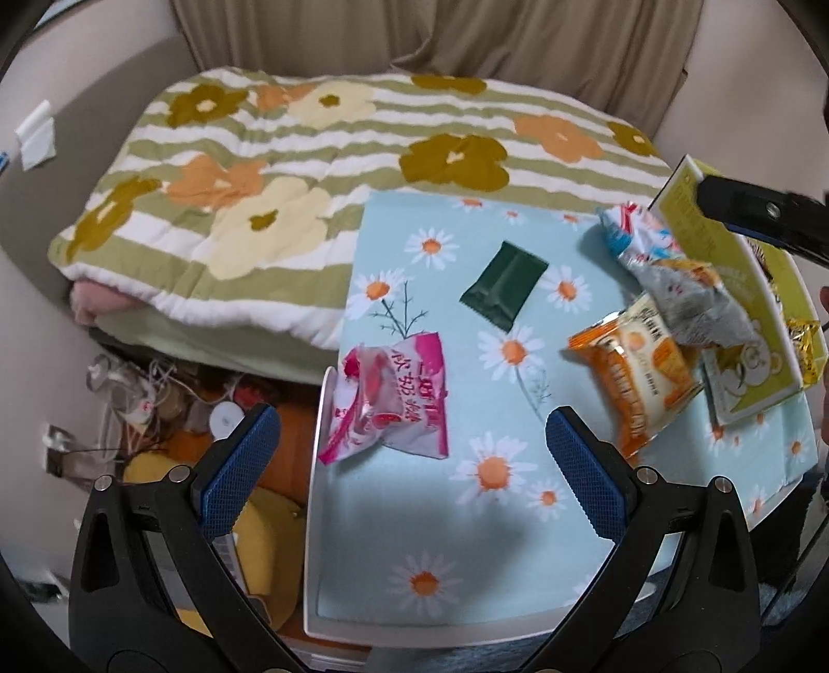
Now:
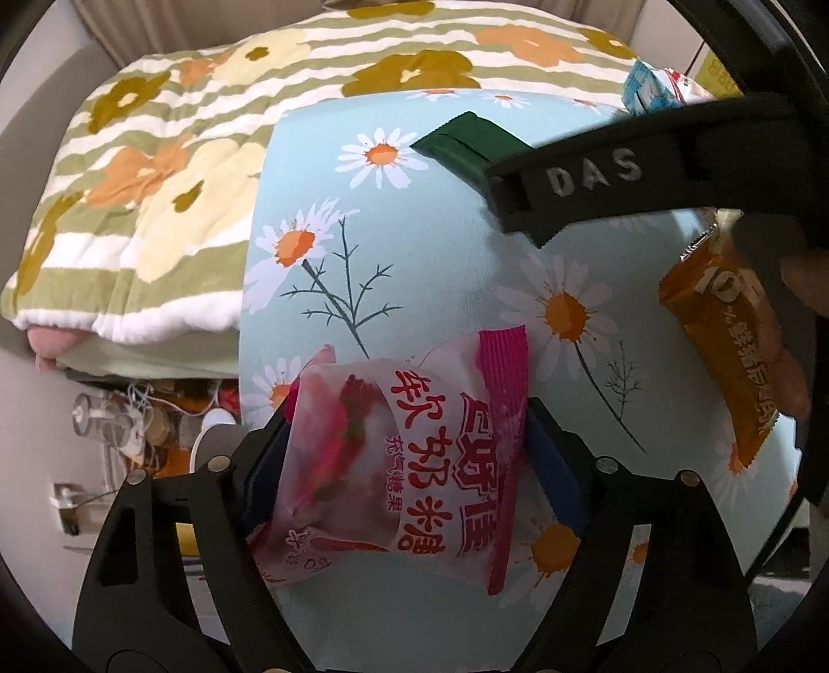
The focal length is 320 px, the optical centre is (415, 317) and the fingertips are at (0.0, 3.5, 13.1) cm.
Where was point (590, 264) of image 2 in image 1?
[534, 327]
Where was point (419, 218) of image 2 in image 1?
[446, 289]
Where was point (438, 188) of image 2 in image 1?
[460, 274]
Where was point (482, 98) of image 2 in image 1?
[498, 214]
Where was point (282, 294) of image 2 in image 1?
[369, 314]
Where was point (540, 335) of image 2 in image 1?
[496, 358]
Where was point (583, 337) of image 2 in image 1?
[521, 364]
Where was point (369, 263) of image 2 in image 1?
[417, 308]
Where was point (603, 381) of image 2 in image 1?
[529, 388]
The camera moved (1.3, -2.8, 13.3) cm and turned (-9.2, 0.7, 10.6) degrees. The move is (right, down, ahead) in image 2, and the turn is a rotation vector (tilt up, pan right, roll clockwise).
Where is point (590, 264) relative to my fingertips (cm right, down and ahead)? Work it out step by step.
In image 1: (534, 327)
Lens distortion: too large to triangulate
Depth ~ 14.1 cm
Right of the camera ~ 8.8 cm
Down from the camera ~ -2.7 cm
Offset = (right, down, depth) - fingertips = (8.8, -2.7, 14.1) - (0.0, 3.5, 13.1) = (8.8, -6.2, 1.0) cm
Is that point where the fingertips would close? no
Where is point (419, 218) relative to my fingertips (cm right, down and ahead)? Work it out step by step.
In image 1: (446, 289)
Lens distortion: small
With the camera's turn undone = (446, 289) rotated by (9.2, -0.7, -10.6) degrees = (432, 231)
Parallax in x = 432 - 419 = 13 px
Pixels from centre = 432 - 415 = 17 px
Depth = (focal length * move right - pixels from centre * move ahead) / parallax = (320 * 1.3 - 17 * 13.3) / 13 = (416 - 226.1) / 13 = 189.9 / 13 = 14.6 cm
Right of the camera ~ 0.2 cm
Down from the camera ~ -4.7 cm
Offset = (right, down, depth) - fingertips = (0.2, -4.7, 14.6) - (0.0, 3.5, 13.1) = (0.2, -8.2, 1.5) cm
Is that point where the fingertips would close? no
